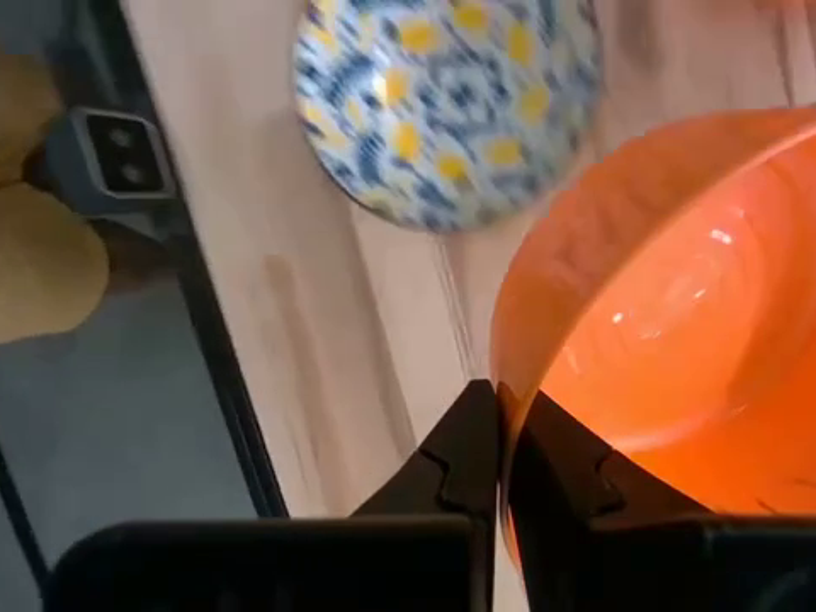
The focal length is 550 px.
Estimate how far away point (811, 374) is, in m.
0.143
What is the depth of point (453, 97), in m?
0.259
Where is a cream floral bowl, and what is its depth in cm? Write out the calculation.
Position in the image: (449, 84)
Edges: (301, 115), (589, 115)
Apparent size = 589 − 301 = 288 px
Actual size ≈ 12.9 cm
Distance from the camera = focal length × actual size ÷ apparent size = 550 × 12.9 ÷ 288 = 24.6 cm
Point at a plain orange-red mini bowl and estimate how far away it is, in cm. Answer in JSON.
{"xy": [740, 313], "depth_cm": 13.9}
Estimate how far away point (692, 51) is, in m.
0.241
